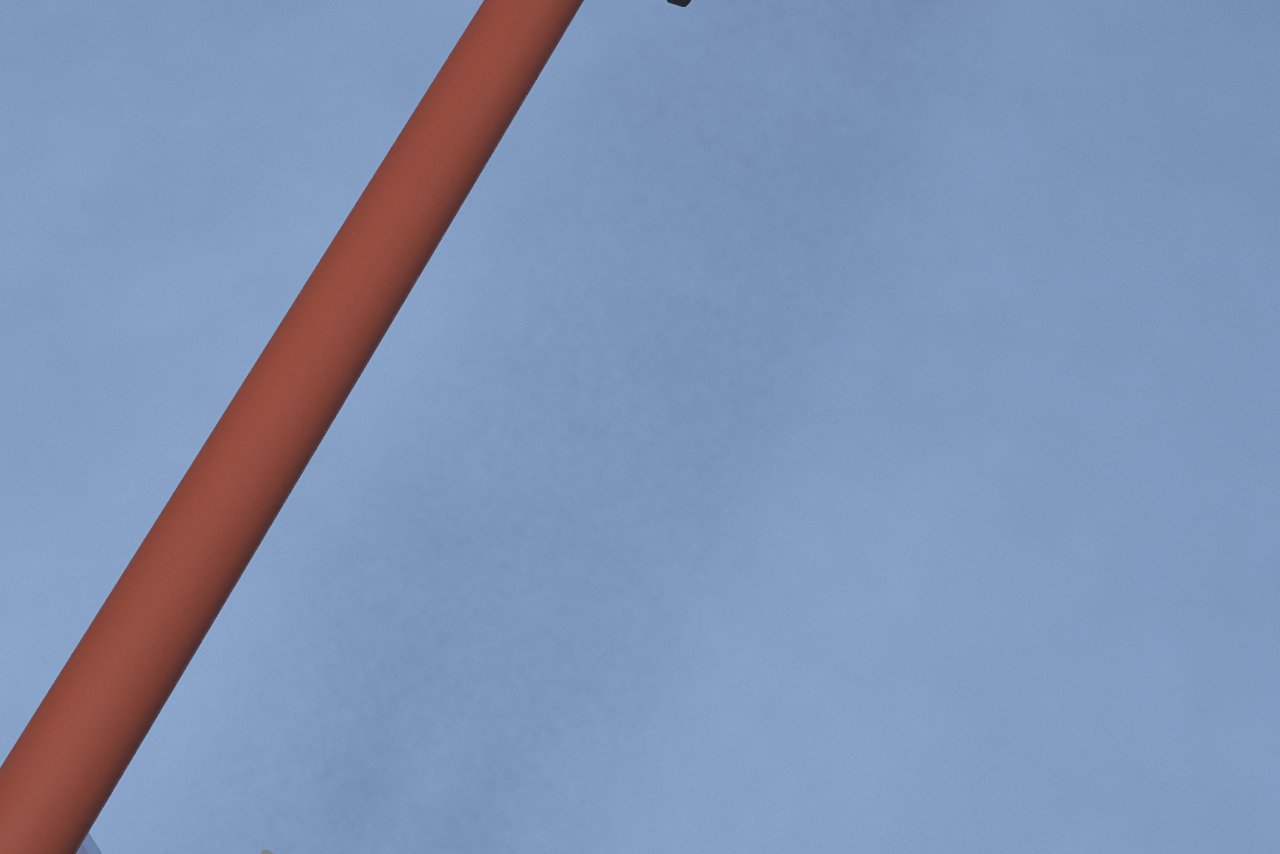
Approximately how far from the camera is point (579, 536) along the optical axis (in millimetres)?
445

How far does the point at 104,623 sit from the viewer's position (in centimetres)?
23.6

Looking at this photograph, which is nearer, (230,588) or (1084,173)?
(230,588)

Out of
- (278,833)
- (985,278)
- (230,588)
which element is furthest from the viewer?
(985,278)

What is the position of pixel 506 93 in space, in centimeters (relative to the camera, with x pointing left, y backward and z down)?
(2.1, -28.1, -5.2)

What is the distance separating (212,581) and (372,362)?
0.761ft

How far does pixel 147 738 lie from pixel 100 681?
0.653 feet

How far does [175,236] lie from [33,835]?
11.41 inches

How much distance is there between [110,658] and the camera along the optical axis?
233 mm

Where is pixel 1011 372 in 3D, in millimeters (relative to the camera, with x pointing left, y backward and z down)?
(-96, -467, -14)

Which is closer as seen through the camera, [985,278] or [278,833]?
[278,833]

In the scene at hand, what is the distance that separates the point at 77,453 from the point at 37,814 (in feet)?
0.810

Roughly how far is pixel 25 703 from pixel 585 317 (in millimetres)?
168

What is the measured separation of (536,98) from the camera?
51.2 cm

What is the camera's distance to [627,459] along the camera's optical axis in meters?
0.456

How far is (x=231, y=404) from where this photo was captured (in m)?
0.254

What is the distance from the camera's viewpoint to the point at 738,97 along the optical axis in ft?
1.678

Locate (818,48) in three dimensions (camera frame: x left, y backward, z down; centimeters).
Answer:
(-5.1, -52.0, -10.9)

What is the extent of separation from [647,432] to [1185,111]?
0.183 m

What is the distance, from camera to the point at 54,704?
9.07 inches

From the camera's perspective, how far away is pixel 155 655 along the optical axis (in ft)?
0.771

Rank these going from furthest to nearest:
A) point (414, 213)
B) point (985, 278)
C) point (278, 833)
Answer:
point (985, 278) > point (278, 833) > point (414, 213)
